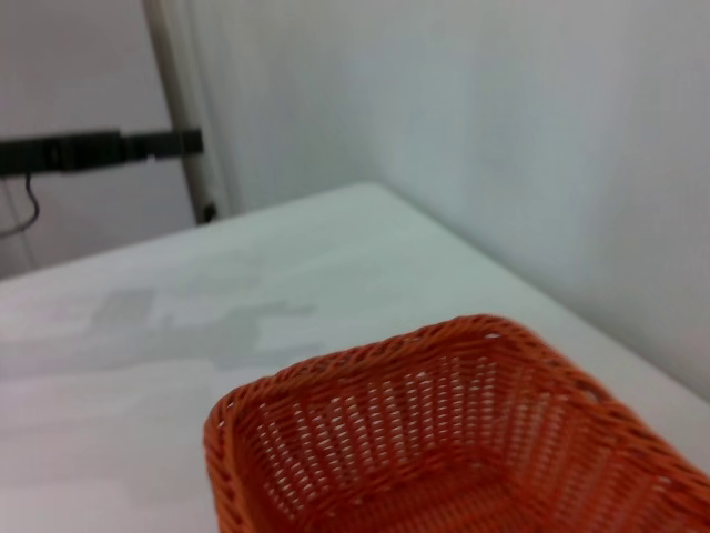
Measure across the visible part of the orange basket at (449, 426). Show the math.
True size ~ 22.2 cm
Opposite edges: (206, 424), (641, 424)
Apparent size = 641 - 206 = 435 px
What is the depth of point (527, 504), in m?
0.40
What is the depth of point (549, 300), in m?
0.60
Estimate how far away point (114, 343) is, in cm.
61.1
